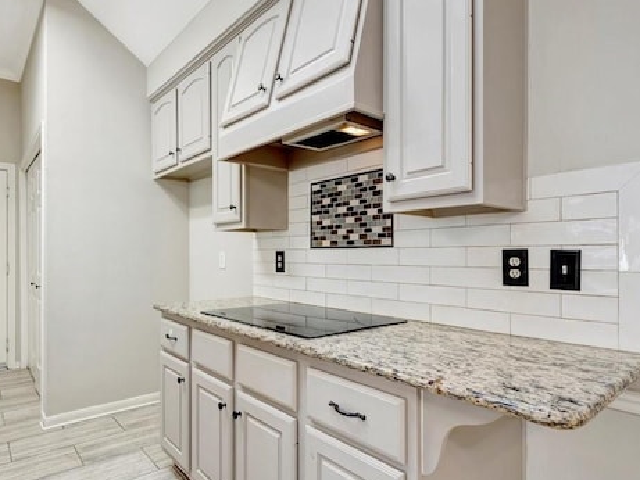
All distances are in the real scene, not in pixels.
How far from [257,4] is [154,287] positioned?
7.12ft

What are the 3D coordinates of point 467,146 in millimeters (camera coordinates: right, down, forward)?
(426, -272, 1241)

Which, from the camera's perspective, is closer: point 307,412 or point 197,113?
point 307,412

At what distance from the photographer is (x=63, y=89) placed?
2.79 meters

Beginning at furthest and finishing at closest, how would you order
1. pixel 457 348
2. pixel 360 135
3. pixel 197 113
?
pixel 197 113, pixel 360 135, pixel 457 348

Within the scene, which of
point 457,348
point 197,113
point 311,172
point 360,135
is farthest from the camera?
point 197,113

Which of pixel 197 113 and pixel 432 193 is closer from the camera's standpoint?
pixel 432 193

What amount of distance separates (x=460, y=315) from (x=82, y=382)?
2669mm

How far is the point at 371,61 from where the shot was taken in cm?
145

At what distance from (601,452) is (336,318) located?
37.0 inches

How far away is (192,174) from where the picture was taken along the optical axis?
10.2 ft

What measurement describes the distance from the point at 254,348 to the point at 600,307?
1.11 m

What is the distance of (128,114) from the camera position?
10.2 feet

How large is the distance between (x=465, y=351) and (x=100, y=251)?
2.69 metres

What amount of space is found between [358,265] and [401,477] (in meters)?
1.03

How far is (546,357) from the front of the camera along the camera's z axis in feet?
3.71

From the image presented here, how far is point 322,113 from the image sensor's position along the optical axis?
1495mm

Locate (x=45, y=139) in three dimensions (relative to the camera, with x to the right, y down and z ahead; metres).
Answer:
(-1.89, -0.69, 2.72)

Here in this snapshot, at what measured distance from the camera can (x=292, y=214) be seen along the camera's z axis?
2308 millimetres

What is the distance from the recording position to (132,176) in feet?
10.2

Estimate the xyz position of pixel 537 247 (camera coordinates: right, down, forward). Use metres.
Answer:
(0.69, 0.03, 1.37)

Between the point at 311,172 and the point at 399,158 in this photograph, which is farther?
the point at 311,172

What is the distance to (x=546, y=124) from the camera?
137 centimetres
